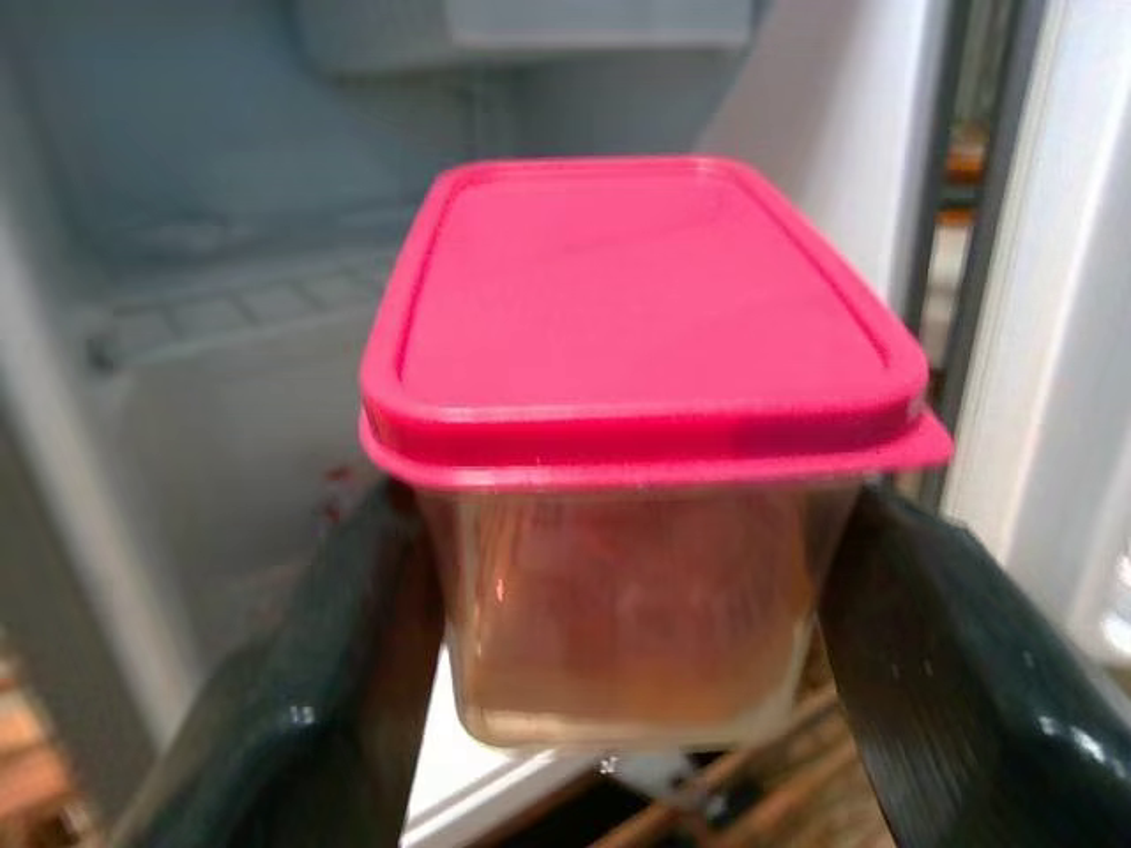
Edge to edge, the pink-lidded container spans 2.3 inches.
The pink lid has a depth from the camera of 3.5 inches.
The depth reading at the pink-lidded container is 2.9 inches.
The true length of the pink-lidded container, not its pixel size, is 4.2 inches.
